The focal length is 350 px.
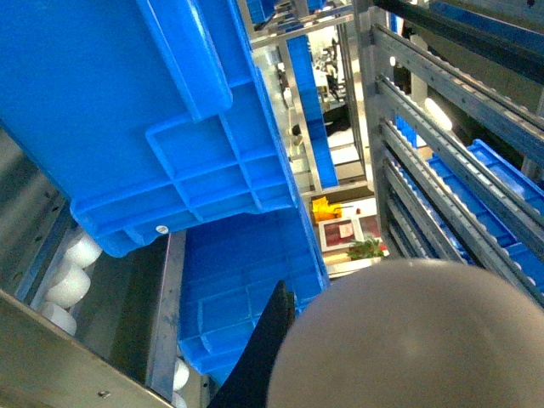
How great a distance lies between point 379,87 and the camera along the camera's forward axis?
0.99 metres

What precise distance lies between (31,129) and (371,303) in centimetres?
23.4

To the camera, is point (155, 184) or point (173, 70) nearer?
point (173, 70)

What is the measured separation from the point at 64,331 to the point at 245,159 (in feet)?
0.48

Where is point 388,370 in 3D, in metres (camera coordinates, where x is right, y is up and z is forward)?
(0.020, -0.029, 0.063)

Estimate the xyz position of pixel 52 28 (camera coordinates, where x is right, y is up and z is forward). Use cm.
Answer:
(-11.8, 9.6, 17.7)

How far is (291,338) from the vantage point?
7.8 cm

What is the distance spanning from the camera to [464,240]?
0.79 metres

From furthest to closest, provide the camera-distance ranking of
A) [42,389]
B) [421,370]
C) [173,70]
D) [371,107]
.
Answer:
1. [371,107]
2. [42,389]
3. [173,70]
4. [421,370]

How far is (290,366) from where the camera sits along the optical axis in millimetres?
74

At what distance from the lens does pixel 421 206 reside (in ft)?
3.37

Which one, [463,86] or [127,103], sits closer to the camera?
[127,103]

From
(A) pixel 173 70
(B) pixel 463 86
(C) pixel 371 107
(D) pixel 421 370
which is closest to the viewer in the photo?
(D) pixel 421 370

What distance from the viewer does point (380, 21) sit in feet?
2.94

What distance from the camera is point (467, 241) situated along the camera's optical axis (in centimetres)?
76.6

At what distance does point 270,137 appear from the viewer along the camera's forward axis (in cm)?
22.9

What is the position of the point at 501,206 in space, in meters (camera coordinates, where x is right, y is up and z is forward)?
(0.375, 0.012, 0.579)

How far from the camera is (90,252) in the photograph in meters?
0.27

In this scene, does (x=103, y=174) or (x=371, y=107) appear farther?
(x=371, y=107)

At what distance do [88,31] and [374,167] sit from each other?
1.11 meters

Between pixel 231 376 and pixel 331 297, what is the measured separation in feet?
0.10

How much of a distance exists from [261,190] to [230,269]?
17.2 cm

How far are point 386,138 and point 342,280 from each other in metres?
1.09
